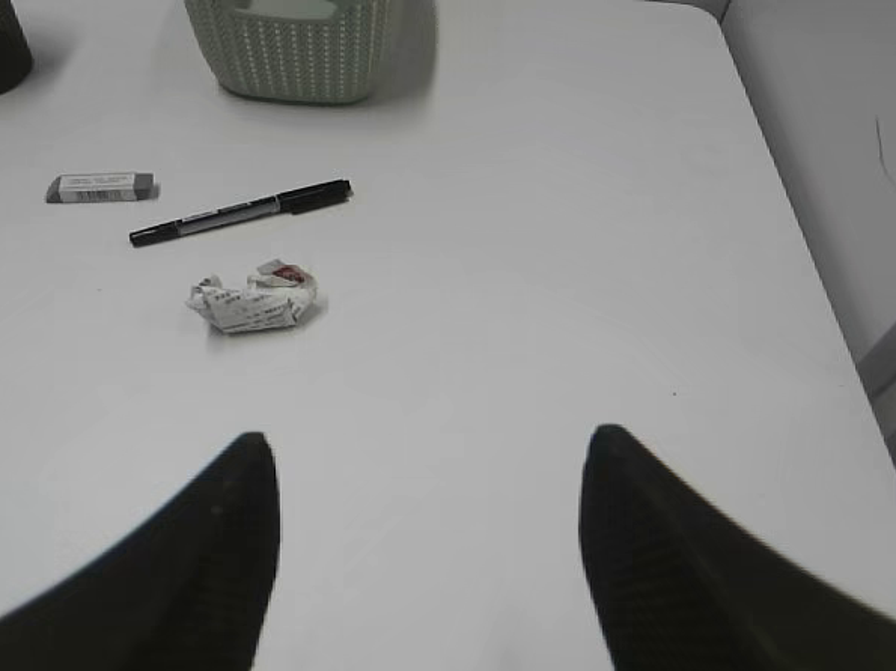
Would someone who claims the pen holder at pixel (x=300, y=51) lies left of the image centre be mistaken? Return JSON.

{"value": "no"}

If the grey-and-white eraser were moved to the opposite side of the gripper, would it then be to the left of the gripper from the camera's view? Return JSON.

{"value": "no"}

